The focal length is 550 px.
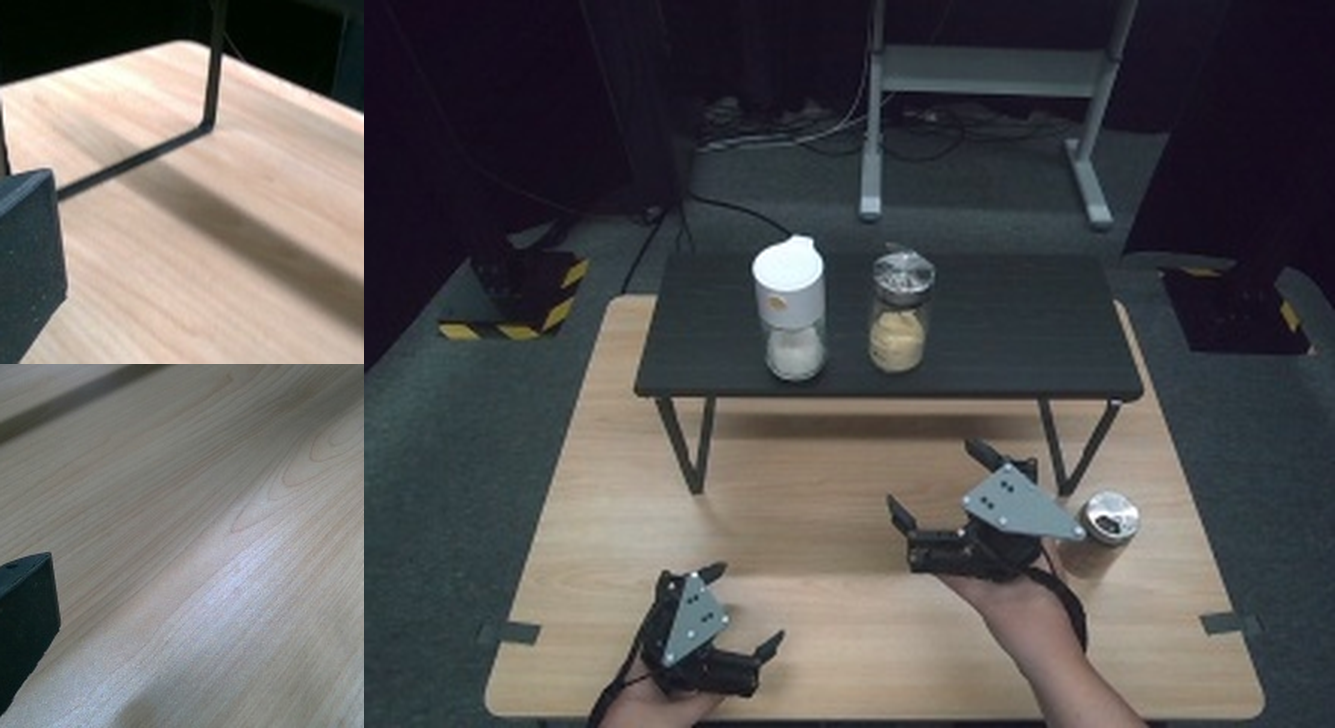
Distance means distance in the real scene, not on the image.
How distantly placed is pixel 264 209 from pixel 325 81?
1.19 meters

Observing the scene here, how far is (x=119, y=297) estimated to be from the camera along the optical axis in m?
0.33

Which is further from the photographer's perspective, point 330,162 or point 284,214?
point 330,162

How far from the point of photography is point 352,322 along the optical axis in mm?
316

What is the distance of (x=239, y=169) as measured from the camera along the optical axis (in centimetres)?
45.1

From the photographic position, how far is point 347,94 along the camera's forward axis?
154.2cm

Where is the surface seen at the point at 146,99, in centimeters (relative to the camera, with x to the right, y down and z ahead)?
(-3.2, -8.2, 54.9)

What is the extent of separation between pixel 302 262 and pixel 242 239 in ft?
0.15

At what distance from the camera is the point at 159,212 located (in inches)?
15.72

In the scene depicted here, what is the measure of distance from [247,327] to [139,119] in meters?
0.26

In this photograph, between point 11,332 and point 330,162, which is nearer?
point 11,332

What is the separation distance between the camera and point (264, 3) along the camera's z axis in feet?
4.88

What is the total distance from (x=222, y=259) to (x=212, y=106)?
17.6 centimetres

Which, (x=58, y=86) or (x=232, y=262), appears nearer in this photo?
(x=232, y=262)

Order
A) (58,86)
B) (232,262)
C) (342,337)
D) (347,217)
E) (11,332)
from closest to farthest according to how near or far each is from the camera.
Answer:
(11,332), (342,337), (232,262), (347,217), (58,86)

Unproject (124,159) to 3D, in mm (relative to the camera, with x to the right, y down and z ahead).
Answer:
(-44, -19, 452)

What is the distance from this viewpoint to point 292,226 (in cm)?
38.9

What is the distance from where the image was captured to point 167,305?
0.33 m

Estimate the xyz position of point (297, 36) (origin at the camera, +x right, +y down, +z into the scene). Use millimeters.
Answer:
(324, -408, 1480)

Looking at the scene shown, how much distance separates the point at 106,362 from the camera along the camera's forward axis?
0.967 ft

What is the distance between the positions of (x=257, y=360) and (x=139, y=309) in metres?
0.07

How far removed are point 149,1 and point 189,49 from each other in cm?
92.0

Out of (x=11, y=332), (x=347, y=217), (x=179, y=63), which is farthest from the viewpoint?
(x=179, y=63)
